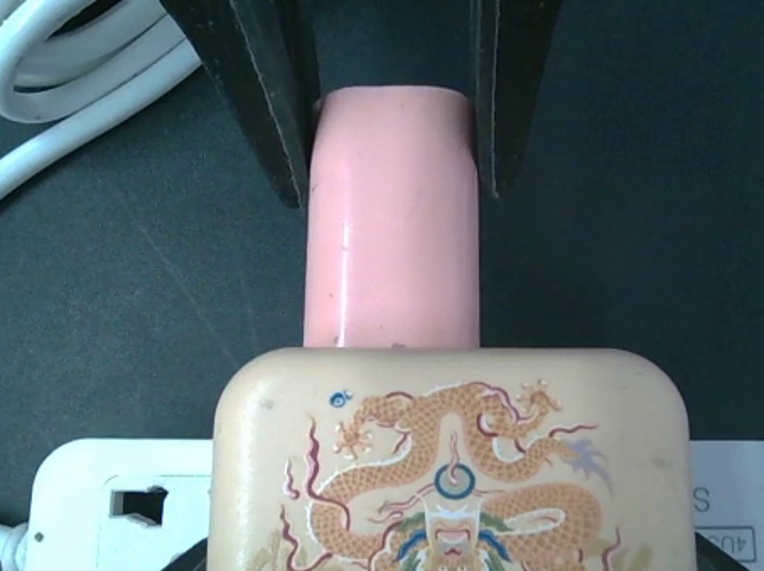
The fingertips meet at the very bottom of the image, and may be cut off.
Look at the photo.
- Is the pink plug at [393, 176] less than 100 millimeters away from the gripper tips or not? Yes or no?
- Yes.
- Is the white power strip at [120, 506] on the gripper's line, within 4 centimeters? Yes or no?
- No.
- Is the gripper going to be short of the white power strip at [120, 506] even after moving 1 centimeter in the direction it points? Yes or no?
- Yes.
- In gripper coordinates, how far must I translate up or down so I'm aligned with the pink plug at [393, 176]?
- Up: 50 millimeters.
